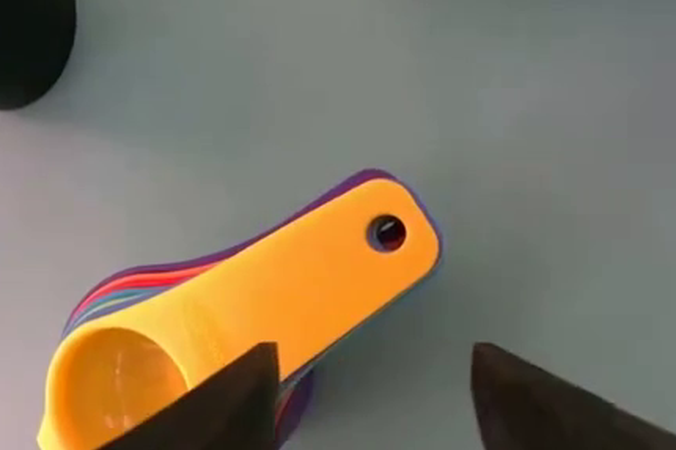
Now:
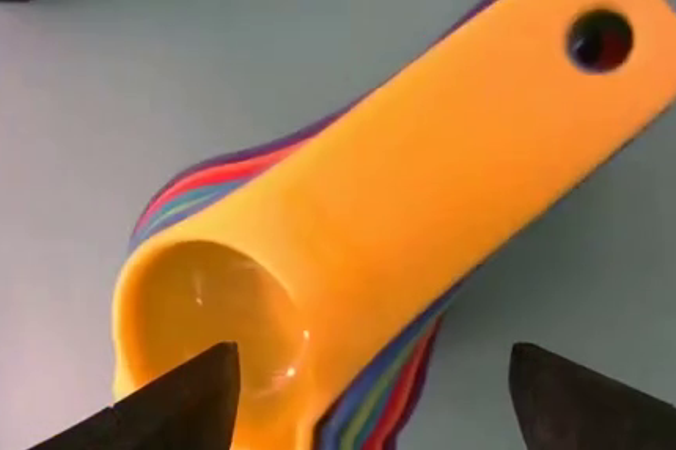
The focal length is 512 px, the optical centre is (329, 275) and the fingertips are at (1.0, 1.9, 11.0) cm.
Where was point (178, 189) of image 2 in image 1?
[111, 287]
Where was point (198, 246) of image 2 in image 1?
[123, 333]
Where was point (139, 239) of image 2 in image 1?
[76, 322]
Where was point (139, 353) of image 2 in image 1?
[65, 404]
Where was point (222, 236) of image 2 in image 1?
[141, 328]
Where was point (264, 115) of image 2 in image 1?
[178, 239]
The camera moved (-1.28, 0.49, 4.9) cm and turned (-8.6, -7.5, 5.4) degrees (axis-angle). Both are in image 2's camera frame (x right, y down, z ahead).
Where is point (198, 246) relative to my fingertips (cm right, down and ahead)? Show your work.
Match in image 1: (123, 333)
Lens distortion: small, but there's too little parallax to triangulate reliably
Depth ~ 10.0 cm
Right of the camera = (x - centre x) * depth / focal length = (198 - 329) * 10.0 / 512 = -2.6 cm
Down from the camera = (y - centre y) * depth / focal length = (246 - 275) * 10.0 / 512 = -0.6 cm
Offset = (right, down, depth) - fingertips = (-2.6, -0.6, 10.0) - (1.0, 1.9, 11.0) = (-3.6, -2.5, -1.0) cm
Between the fingers? no
